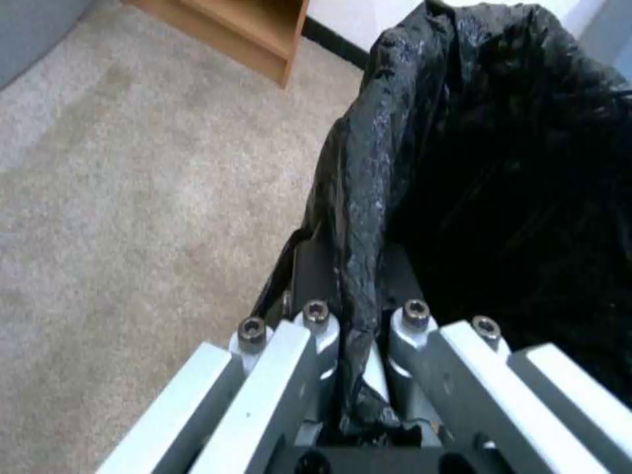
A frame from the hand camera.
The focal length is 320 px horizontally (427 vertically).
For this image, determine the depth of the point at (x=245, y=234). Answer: roughly 51.2 cm
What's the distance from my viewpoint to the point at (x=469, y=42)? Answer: roughly 15.0 cm
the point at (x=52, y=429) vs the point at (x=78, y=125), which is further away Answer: the point at (x=78, y=125)
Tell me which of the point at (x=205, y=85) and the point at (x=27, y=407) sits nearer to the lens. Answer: the point at (x=27, y=407)
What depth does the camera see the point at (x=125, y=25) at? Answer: roughly 67.2 cm
